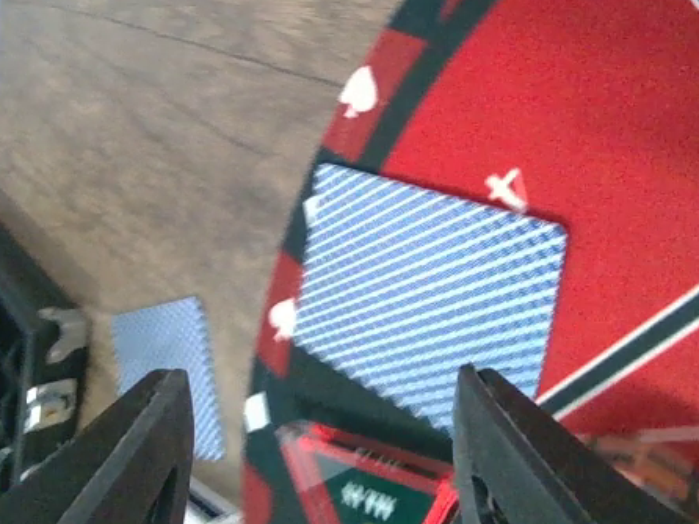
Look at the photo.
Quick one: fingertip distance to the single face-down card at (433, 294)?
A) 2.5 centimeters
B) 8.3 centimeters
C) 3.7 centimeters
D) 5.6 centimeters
B)
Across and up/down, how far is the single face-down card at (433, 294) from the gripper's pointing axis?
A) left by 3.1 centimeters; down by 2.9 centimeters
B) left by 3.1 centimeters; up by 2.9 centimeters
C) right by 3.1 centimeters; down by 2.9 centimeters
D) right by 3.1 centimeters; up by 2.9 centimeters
C)
